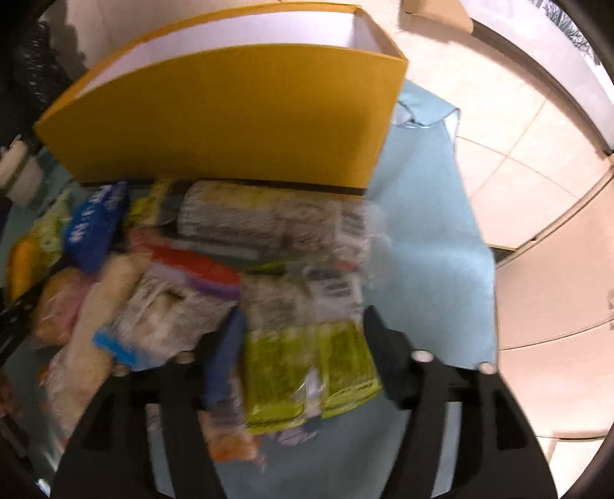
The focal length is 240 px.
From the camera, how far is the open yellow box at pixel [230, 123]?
The open yellow box at pixel [230, 123] sits 11.6 centimeters from the camera.
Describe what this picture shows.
Several packaged items in plastic wrapping lie in a pile in front of an open yellow box, with black gripper fingers reaching in from the bottom edge.
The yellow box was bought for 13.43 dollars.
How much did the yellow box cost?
13.43 dollars
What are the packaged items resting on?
They are resting on a blue cloth-like covering.
